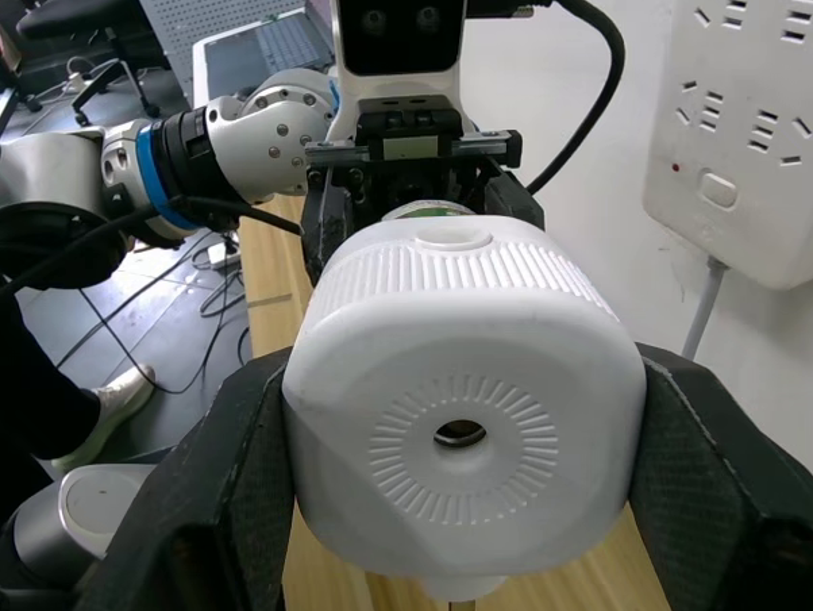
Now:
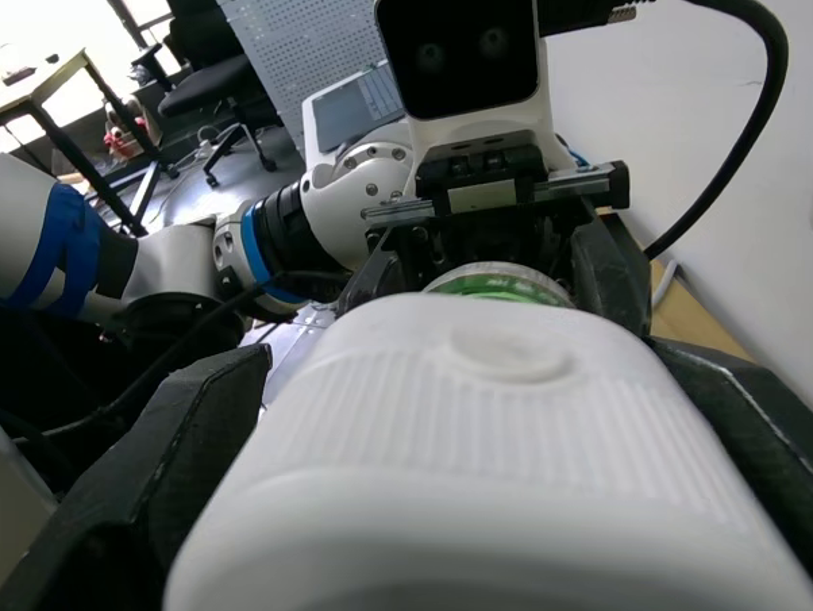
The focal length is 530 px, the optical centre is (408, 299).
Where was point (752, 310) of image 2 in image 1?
[600, 281]
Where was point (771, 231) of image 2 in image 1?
[618, 212]
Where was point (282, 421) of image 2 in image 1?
moved
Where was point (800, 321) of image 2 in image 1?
[634, 290]
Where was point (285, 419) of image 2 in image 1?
moved
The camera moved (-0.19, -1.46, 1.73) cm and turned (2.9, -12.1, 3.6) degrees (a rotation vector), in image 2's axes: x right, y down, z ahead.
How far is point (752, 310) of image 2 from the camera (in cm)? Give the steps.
In image 1: (600, 281)
Lens distortion: small
Corrected for the turn = (600, 281) rotated by (-2.9, 12.1, -3.6) degrees = (738, 290)
Shift in y = 290 - 310 = -20 px
Pixels from centre = 290 - 299 = -9 px
Depth = (focal length * move down - pixels from centre * move ahead) / shift = (530 * (-1.46) - (-9) * 1.73) / (-20) = (-773.8 - (-15.57)) / (-20) = -758.23 / (-20) = 37.9 cm
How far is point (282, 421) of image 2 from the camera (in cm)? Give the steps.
In image 1: it moved, so can't triangulate
Depth by eye ≈ 6.4 cm
